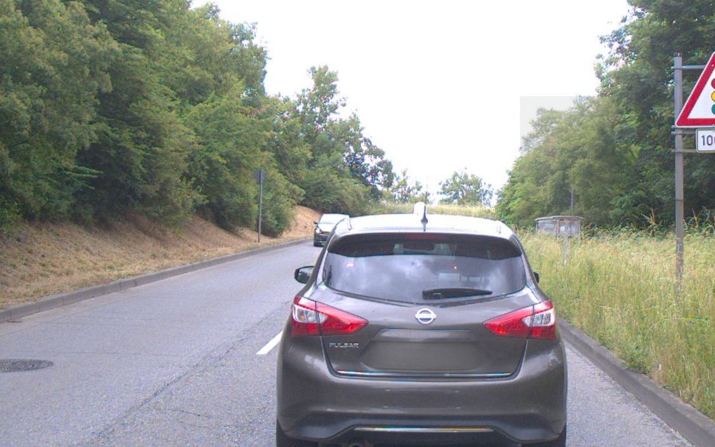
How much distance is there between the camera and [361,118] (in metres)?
78.2

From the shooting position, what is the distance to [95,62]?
57.1 ft

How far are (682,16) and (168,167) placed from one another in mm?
15384

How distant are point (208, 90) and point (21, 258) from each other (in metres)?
18.5

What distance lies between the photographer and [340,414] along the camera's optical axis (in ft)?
18.8

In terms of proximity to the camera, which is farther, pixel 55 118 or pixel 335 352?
pixel 55 118

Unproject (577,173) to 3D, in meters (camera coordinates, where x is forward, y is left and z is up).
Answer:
(21.92, -4.75, 1.03)

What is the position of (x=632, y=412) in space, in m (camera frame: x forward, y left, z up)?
(8.18, -2.22, -1.46)

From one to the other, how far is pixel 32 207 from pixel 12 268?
10.6ft

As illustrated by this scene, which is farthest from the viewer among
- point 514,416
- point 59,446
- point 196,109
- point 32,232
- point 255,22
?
point 255,22

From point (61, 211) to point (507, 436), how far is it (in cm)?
1960

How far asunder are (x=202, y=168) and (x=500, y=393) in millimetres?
28881

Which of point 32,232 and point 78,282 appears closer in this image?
point 78,282

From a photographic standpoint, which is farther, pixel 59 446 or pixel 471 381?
pixel 59 446

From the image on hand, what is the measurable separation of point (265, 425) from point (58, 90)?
35.0ft

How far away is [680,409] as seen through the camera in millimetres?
7505

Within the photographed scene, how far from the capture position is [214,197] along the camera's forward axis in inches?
1431

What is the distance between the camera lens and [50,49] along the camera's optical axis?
685 inches

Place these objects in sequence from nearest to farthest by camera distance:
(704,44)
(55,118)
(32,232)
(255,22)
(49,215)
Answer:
(55,118), (32,232), (49,215), (704,44), (255,22)

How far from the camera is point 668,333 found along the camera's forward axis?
8.88m

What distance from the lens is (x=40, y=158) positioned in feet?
69.8

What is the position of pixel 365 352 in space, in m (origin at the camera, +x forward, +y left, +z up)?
(5.87, -0.05, -0.70)

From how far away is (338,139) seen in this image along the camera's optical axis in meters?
78.9
